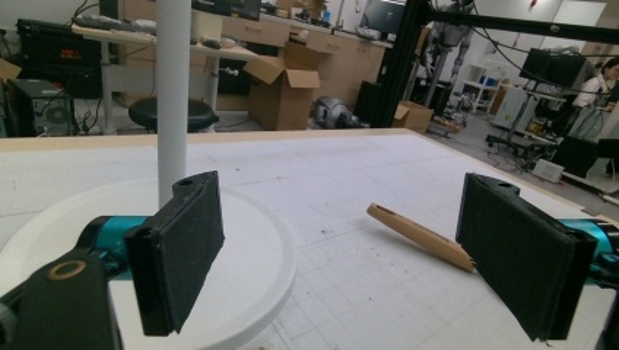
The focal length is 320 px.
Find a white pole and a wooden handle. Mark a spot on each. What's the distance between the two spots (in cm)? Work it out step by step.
White pole: pixel (172, 126), depth ≈ 20.6 cm
Wooden handle: pixel (440, 244), depth ≈ 32.1 cm
Offset in the image plane ≈ 24.4 cm
Depth offset = 32.1 − 20.6 = 11.5 cm
Total distance = √(offset in the image plane² + depth offset²) = √(24.4² + 11.5²) = 27.0 cm
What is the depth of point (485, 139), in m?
3.687
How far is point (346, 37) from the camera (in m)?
2.996
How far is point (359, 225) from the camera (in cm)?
35.8
